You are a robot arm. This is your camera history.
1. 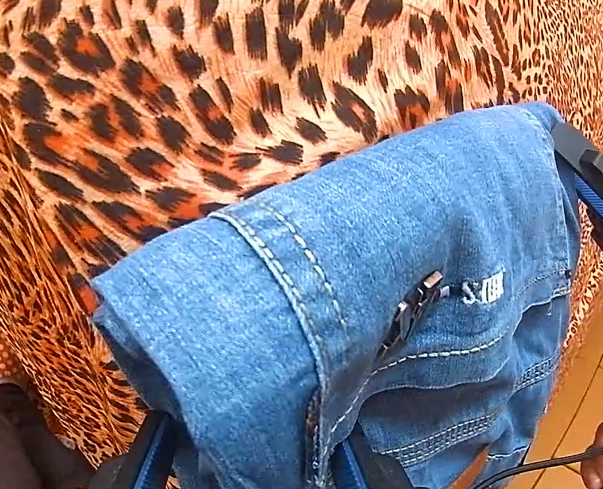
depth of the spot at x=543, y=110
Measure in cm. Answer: 17.5
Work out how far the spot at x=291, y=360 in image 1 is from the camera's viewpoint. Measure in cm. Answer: 7.8
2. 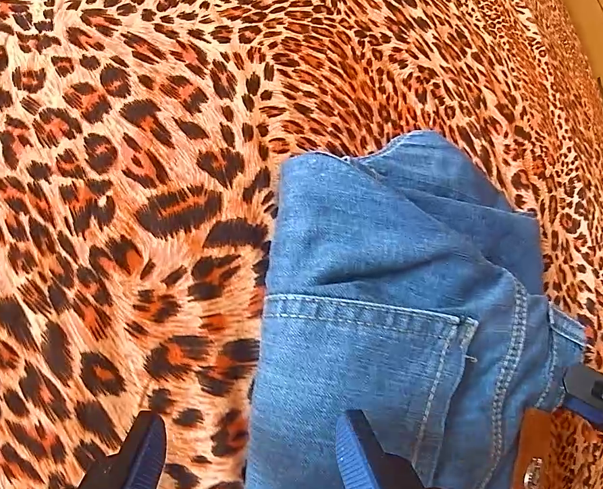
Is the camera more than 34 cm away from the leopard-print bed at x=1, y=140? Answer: no
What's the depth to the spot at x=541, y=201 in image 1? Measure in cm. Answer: 14.0
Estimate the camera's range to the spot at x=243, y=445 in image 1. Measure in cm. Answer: 7.4
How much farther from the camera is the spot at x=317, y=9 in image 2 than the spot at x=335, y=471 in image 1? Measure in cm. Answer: 15.2
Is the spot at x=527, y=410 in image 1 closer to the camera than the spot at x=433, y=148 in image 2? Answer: yes
